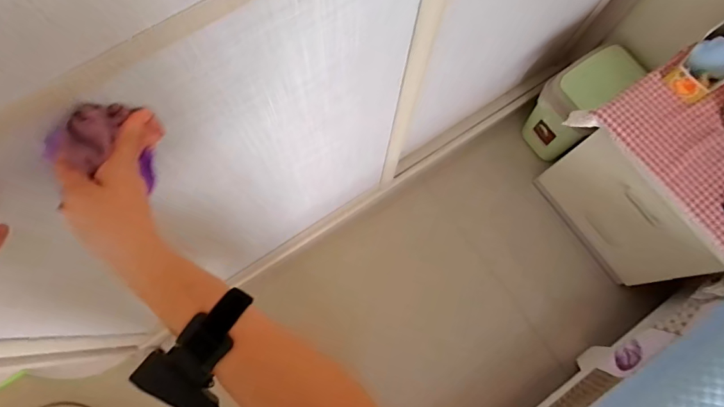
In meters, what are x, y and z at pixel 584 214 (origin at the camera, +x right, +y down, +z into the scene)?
(0.626, 0.032, 1.259)

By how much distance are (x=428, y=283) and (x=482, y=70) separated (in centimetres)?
87.6

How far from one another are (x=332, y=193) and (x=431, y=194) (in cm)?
75.0

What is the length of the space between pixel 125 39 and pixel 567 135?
3.995 ft

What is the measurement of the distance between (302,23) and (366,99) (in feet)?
0.891

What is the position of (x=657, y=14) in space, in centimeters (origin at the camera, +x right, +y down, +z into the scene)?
(71.7, -46.1, 109.3)

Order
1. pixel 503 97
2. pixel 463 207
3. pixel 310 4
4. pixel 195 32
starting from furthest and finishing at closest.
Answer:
pixel 463 207, pixel 503 97, pixel 310 4, pixel 195 32

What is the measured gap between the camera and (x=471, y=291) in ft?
5.254

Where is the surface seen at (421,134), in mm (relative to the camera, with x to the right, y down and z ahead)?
(171, -203, 1280)

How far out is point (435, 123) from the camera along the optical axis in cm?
127.9

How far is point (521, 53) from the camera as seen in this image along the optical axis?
119.0 cm

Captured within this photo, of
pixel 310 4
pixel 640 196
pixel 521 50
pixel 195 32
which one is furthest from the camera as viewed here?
pixel 521 50

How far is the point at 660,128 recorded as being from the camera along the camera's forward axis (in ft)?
3.267

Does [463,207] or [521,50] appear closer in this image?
[521,50]

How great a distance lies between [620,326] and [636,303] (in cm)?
7.9

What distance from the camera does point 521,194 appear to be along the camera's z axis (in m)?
1.452

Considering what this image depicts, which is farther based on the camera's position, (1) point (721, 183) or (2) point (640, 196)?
(2) point (640, 196)

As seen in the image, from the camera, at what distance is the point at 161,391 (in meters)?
0.327

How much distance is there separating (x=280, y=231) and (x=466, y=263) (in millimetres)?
808

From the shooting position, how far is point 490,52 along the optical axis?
1.134 metres

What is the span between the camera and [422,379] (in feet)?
5.451

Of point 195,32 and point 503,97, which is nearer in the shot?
point 195,32

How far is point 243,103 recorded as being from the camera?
1.688 ft
